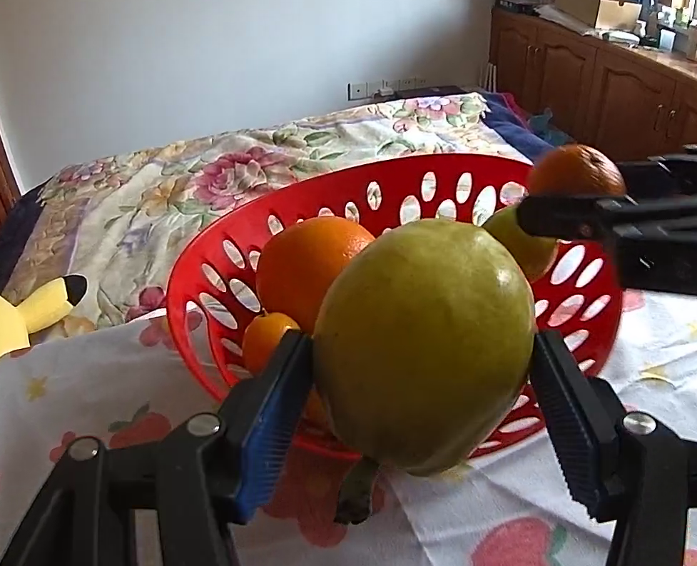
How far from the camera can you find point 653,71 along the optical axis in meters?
1.048

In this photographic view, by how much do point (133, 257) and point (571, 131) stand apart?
65.56 inches

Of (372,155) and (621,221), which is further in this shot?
(372,155)

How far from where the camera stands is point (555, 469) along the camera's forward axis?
218 mm

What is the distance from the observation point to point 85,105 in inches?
64.88

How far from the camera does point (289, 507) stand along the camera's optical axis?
8.72 inches

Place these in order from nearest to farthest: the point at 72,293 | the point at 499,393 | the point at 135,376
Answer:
the point at 499,393, the point at 135,376, the point at 72,293

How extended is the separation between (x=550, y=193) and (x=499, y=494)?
16.4cm

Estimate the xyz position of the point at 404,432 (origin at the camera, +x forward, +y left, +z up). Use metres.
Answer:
(0.103, -0.012, -0.037)

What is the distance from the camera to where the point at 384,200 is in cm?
32.4

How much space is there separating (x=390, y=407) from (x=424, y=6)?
2128 millimetres

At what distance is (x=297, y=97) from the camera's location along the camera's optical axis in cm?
192.5

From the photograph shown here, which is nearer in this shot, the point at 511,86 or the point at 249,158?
the point at 249,158

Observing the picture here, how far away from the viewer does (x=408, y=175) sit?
1.037 feet

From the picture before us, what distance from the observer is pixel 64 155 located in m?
1.766

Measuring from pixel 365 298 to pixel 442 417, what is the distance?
0.034 metres

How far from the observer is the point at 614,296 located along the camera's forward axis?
0.194 m

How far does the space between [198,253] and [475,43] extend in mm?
2176

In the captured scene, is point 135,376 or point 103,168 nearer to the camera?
point 135,376

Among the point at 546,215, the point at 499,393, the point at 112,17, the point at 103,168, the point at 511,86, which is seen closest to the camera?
the point at 499,393

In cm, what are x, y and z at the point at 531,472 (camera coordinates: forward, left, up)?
(22.0, -9.9, -11.3)

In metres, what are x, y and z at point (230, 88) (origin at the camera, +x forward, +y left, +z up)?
(1.812, 0.566, 0.855)

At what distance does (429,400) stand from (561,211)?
3.78 inches
